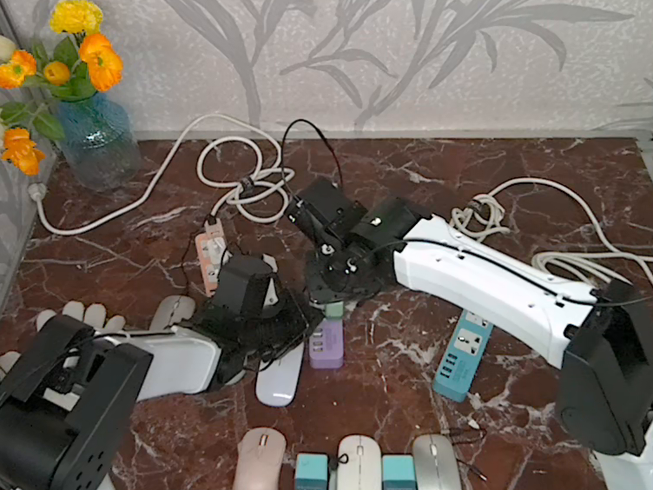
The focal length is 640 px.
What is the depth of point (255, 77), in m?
1.17
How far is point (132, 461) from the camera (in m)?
0.85
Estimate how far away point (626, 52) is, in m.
1.14
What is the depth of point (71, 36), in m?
0.93
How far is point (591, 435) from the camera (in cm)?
54.1
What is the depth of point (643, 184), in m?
1.16
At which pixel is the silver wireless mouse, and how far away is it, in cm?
(437, 464), 82.7 cm
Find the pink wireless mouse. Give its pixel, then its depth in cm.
(260, 452), 82.8 cm
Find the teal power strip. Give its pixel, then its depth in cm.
(455, 378), 89.5 cm
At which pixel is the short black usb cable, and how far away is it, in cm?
(459, 432), 87.4 cm
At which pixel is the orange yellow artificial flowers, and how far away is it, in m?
(80, 61), 0.807 m
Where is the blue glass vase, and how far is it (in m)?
(102, 152), 1.085 m
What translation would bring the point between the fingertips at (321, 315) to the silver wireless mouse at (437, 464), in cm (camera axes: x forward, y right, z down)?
-12.0, 15.2, 16.9
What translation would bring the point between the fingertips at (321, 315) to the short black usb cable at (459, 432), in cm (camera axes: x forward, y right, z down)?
-7.3, 19.0, 14.5
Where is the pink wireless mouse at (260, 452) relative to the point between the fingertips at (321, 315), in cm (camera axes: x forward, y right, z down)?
-11.9, -7.7, 15.4
